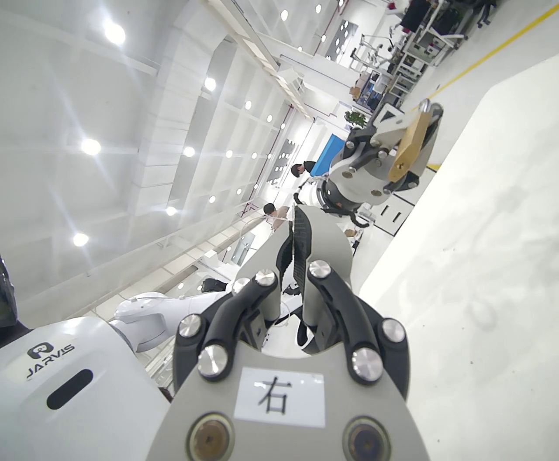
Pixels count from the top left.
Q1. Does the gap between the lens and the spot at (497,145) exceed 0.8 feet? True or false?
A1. True.

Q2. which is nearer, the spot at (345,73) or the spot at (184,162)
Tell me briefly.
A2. The spot at (184,162) sits closer.

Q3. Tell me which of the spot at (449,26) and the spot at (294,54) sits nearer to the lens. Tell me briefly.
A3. The spot at (449,26) is in front.

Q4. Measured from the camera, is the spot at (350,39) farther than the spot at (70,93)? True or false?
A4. True.

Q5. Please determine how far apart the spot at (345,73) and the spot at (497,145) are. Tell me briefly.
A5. My estimate is 16.7 feet.

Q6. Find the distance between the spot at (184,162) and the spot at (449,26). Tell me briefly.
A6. It comes to 16.6 feet.

